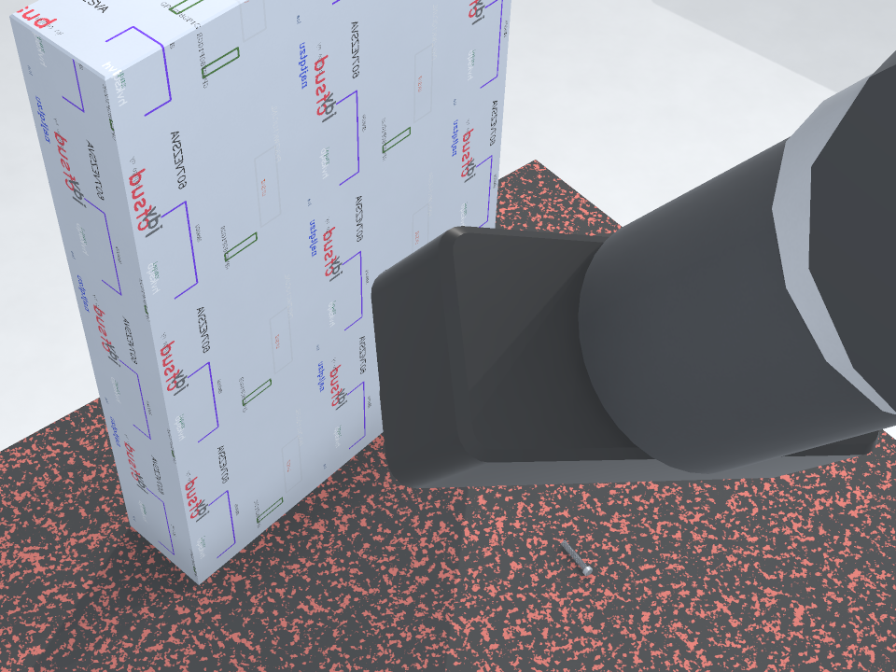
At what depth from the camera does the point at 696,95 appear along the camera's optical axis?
2.111 m

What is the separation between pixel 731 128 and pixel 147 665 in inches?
62.26

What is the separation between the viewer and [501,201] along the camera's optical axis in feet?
2.818

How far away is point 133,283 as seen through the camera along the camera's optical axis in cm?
52.8

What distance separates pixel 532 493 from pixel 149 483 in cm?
19.1

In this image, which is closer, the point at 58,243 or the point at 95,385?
the point at 95,385

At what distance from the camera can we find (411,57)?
579 millimetres

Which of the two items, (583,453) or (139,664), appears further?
(139,664)

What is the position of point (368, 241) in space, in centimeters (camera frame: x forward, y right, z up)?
(62.8, -3.5, 4.1)

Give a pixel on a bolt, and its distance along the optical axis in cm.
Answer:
(577, 558), 68.6 cm

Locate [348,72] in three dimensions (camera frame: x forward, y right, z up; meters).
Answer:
(0.552, -0.038, 0.101)

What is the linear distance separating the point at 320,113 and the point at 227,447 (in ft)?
0.531

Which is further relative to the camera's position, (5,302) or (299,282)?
(5,302)

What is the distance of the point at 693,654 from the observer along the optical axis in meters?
0.657

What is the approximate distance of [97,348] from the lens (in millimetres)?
592

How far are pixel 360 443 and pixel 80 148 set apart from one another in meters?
0.272

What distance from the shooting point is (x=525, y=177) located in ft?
2.866

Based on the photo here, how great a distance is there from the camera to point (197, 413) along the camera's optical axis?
1.954ft
